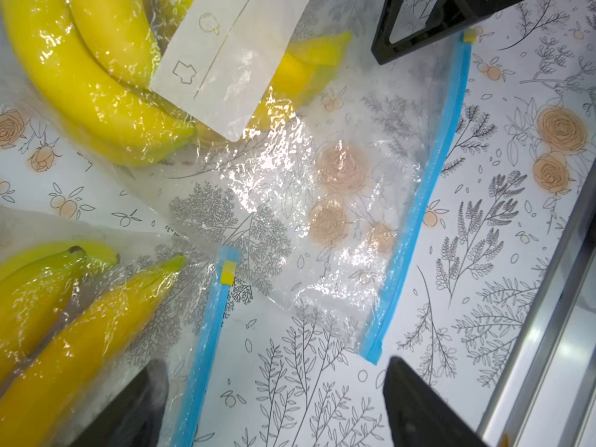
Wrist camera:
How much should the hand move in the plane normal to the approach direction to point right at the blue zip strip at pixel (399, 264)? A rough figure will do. Right: 88mm, down: 34mm.
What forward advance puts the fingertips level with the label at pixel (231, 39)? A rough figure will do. 119mm.
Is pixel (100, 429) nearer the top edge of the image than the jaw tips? No.
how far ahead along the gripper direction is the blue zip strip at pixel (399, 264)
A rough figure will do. 98mm.
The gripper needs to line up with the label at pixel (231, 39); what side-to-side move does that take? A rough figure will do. Left: 22mm.
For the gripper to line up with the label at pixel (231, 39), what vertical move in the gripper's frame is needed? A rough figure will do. Up: 93mm.
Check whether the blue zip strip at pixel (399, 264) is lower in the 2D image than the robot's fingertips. No.
